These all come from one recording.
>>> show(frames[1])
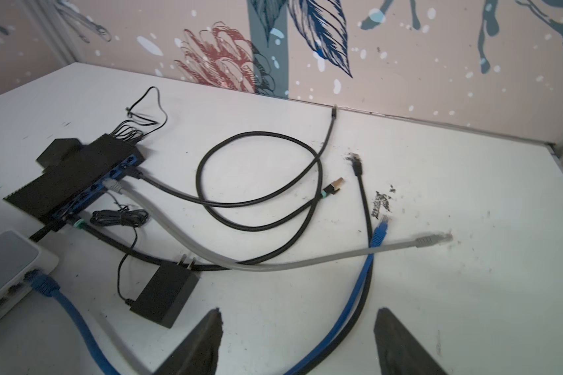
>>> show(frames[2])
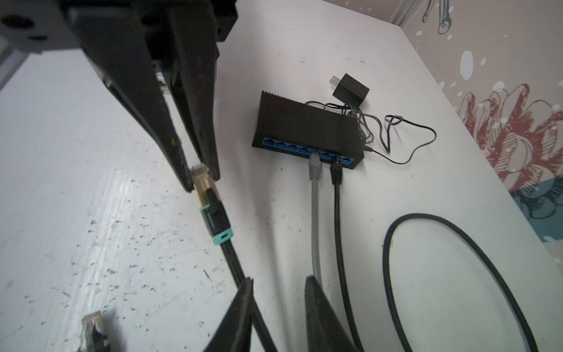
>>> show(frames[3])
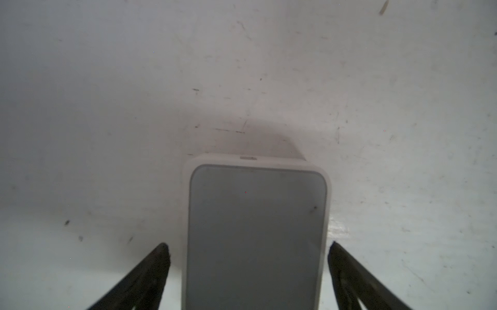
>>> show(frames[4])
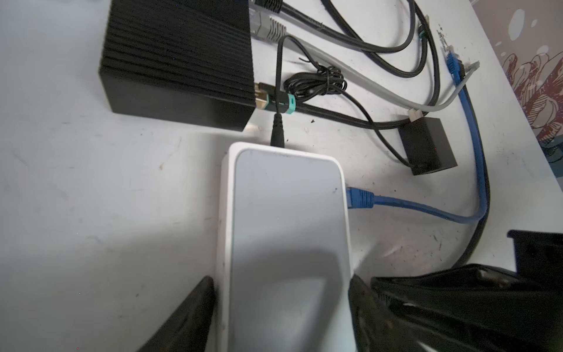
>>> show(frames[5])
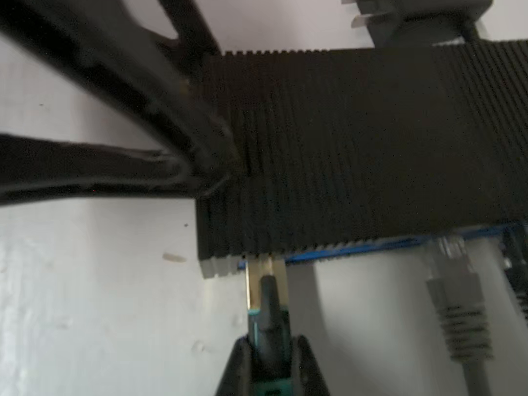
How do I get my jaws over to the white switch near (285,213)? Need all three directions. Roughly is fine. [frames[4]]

right 4 mm / up 27 mm / forward 17 mm

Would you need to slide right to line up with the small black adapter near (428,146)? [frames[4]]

yes

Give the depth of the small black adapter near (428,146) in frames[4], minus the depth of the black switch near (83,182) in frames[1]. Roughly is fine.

-111 mm

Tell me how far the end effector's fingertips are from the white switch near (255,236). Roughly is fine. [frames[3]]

about 16 mm

